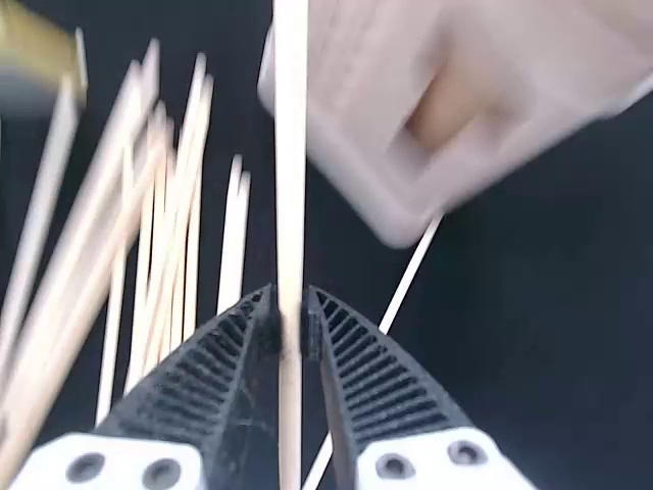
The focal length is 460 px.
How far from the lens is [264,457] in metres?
0.239

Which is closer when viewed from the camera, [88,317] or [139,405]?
[139,405]

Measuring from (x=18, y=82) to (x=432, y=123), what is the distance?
9.03 inches

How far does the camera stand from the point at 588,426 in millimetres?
269

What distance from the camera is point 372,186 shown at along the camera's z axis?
10.26 inches

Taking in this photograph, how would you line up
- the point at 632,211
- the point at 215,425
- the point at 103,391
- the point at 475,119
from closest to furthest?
the point at 215,425
the point at 475,119
the point at 103,391
the point at 632,211

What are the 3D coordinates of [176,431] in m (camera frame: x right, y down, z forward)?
(-0.025, 0.034, 0.082)

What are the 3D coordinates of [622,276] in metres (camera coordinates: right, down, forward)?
(0.193, 0.024, 0.297)

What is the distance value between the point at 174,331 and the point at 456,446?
192 millimetres

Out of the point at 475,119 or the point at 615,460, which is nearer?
the point at 475,119

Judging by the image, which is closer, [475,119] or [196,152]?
[475,119]

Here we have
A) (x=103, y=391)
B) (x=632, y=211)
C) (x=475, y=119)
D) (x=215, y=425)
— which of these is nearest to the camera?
(x=215, y=425)

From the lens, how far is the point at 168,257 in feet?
0.823

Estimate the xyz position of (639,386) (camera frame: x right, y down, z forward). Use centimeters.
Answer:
(19.3, 8.9, 28.0)

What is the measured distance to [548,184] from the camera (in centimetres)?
30.4

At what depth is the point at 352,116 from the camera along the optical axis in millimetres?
230

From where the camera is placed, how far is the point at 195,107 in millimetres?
276

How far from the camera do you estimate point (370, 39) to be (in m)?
0.188

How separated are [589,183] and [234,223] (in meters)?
0.234

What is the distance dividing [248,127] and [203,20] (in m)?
0.075

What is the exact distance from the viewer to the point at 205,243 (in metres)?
0.258

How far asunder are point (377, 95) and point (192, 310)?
144mm

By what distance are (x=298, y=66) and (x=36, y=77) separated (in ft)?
0.736
